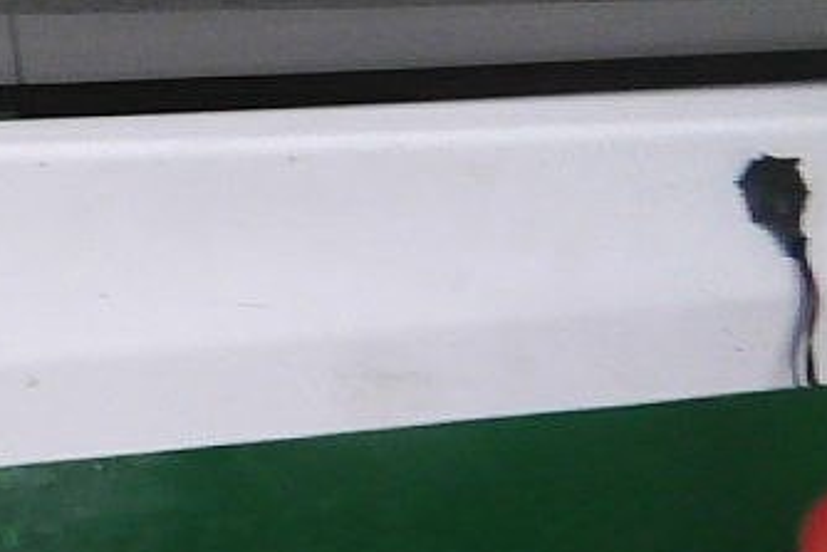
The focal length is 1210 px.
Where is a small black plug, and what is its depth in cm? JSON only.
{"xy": [773, 186], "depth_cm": 47.8}
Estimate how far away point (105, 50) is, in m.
0.46
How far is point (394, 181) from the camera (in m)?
0.48
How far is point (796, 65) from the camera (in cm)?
51.8
